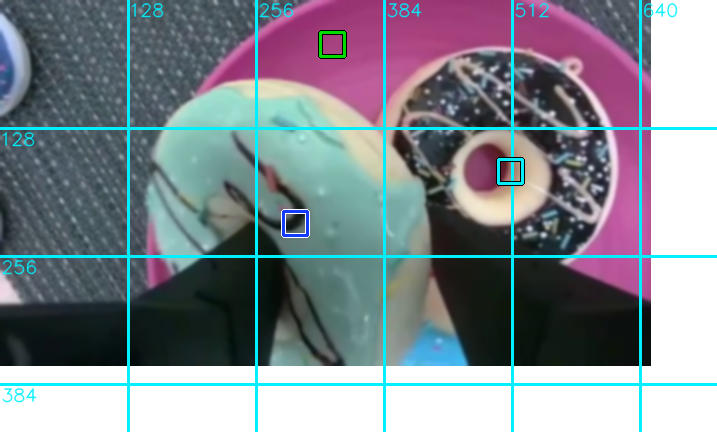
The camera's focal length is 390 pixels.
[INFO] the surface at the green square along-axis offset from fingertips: 53 millimeters
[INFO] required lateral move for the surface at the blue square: left
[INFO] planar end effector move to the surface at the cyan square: right: 52 millimeters, up: 5 millimeters
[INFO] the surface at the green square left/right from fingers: left: 7 millimeters
